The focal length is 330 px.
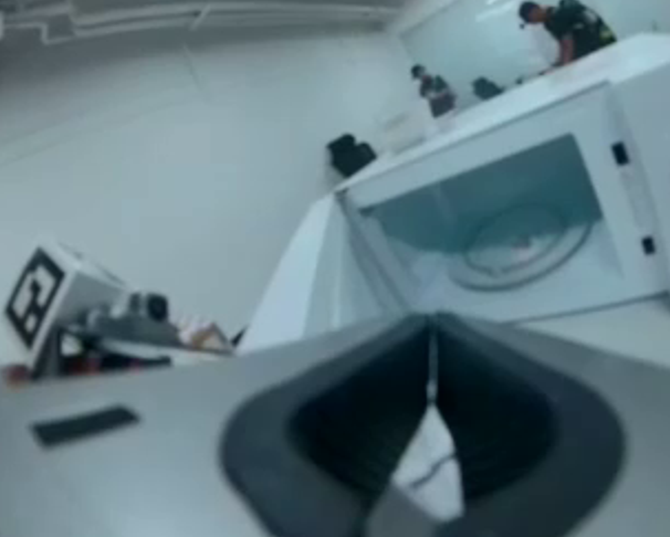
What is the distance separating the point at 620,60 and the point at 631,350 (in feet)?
0.982

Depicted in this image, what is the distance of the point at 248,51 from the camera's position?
11.017ft

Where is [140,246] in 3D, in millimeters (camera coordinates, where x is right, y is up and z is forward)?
(-1629, 104, 2807)

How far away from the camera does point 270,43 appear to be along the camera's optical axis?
11.554 ft

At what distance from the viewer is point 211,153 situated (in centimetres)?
315.8

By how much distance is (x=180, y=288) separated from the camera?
298.8 centimetres

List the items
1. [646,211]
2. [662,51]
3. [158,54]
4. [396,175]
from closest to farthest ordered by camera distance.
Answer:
[662,51] < [646,211] < [396,175] < [158,54]

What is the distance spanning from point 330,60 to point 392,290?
4.564m

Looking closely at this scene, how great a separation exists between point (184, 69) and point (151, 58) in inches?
13.58

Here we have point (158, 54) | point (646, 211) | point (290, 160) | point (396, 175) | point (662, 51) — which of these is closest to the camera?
point (662, 51)

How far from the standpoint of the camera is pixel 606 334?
297 mm

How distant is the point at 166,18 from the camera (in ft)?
7.994

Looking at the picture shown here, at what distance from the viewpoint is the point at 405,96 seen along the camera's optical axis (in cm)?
492.2

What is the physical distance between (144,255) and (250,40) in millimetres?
2604

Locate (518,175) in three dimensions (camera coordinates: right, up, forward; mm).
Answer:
(315, 148, 501)

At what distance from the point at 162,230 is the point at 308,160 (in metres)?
1.751

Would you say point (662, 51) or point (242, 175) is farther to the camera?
point (242, 175)

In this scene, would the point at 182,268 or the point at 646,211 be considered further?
the point at 182,268

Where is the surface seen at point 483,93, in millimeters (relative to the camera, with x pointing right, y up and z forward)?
(2143, 2525, 4087)

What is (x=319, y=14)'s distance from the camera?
3674mm

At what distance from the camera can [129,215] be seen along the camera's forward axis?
2754 mm

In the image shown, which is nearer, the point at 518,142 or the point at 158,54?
the point at 518,142

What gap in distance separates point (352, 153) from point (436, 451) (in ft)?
10.777
